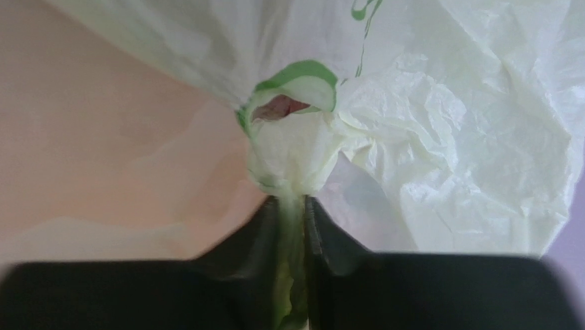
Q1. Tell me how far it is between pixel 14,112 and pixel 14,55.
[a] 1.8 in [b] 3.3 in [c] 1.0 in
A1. c

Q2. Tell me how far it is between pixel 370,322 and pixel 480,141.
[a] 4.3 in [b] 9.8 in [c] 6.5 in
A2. b

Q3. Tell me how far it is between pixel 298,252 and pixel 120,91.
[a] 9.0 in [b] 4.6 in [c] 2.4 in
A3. b

